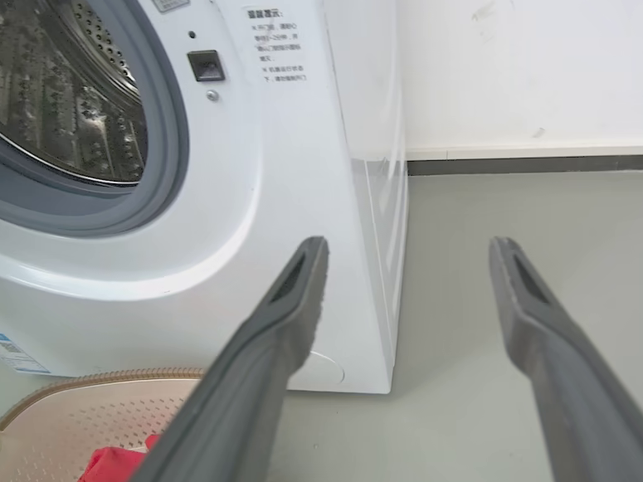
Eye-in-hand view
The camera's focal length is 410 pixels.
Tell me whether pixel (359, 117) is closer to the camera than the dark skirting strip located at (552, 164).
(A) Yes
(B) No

A

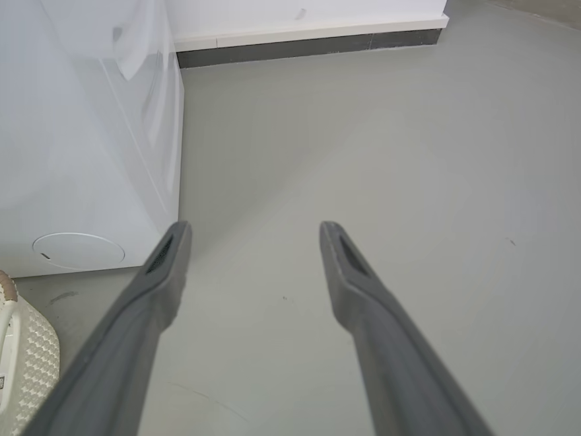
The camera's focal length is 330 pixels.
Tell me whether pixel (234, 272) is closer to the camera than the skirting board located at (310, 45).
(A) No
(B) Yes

B

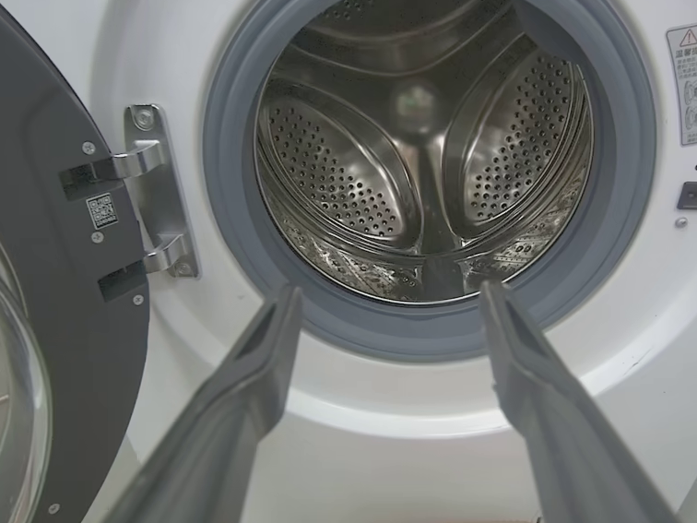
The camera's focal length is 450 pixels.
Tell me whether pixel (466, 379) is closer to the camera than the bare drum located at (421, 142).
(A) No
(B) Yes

B

